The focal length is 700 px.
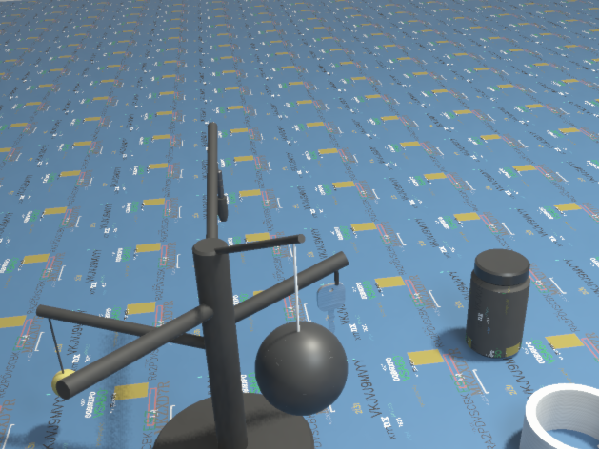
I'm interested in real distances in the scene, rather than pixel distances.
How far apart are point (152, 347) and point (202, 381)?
25.4 cm

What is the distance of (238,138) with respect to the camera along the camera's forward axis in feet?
4.596

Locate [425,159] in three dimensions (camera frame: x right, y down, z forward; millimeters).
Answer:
(227, -118, 1263)

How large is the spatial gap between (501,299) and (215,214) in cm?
31.5

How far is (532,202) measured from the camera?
3.572 ft

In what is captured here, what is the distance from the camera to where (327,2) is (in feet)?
8.963

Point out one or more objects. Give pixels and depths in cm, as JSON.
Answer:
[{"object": "jar", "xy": [497, 302], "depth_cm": 71.2}, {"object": "key", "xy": [330, 301], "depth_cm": 60.7}, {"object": "plug", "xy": [222, 200], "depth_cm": 71.3}]

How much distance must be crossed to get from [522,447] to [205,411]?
29.7cm

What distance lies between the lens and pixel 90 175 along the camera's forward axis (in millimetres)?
1258

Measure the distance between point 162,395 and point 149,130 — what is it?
0.853m

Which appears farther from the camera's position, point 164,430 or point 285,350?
point 164,430

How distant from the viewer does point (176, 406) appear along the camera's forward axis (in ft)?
2.299

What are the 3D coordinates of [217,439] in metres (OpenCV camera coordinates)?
(-0.074, 0.194, 0.621)

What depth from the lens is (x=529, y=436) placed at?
23.49 inches

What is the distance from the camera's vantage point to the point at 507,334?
728 millimetres

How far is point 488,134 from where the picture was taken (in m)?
1.363
